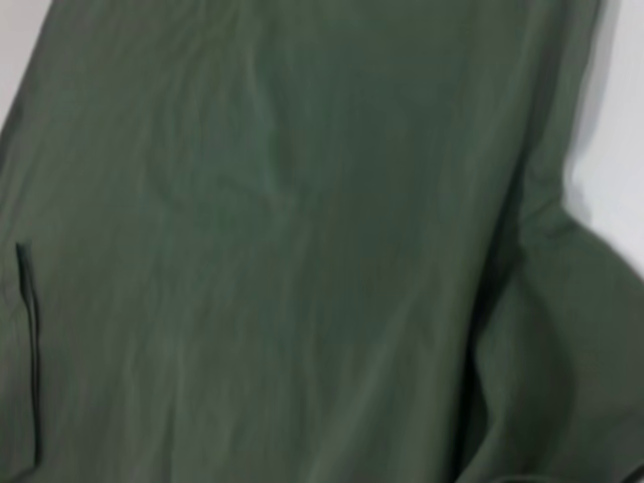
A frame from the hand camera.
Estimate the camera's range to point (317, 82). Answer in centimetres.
I'd estimate 37.0 centimetres.
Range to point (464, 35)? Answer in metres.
The camera is 0.321 metres from point (464, 35).
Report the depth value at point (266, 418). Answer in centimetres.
It's roughly 29.5 centimetres from the lens.
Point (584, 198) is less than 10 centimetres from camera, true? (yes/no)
no
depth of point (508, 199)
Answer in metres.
Roughly 0.266 metres.
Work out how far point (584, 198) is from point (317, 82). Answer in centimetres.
Straight line: 18.0 centimetres.
